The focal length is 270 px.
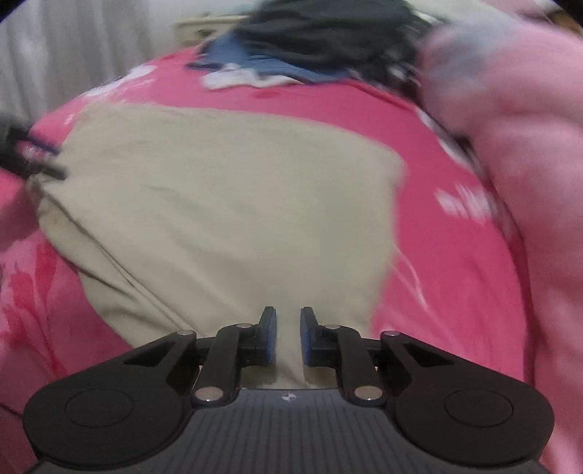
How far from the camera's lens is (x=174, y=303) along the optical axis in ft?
0.492

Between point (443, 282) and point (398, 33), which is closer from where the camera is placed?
point (443, 282)

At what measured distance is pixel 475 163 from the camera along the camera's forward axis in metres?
0.315

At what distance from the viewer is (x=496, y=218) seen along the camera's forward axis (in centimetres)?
24.1

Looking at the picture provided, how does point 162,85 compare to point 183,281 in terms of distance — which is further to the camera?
point 162,85

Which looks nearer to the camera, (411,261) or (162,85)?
(411,261)

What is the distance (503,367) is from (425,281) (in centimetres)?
10.0

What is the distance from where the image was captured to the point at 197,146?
0.843 ft

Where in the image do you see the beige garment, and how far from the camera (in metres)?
[233, 204], 0.208 metres

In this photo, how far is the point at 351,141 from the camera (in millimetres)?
259

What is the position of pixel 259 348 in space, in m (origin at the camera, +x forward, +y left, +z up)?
(0.094, 0.011, -0.036)

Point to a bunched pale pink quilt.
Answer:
[509,127]

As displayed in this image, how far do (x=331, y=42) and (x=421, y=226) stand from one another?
0.441m

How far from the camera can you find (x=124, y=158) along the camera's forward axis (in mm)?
248

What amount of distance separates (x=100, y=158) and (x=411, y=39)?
580 mm

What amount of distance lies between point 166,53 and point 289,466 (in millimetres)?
1916

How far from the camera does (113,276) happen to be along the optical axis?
0.166 metres

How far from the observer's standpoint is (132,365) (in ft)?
0.198

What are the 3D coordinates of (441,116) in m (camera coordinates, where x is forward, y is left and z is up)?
(0.344, -0.240, 0.209)
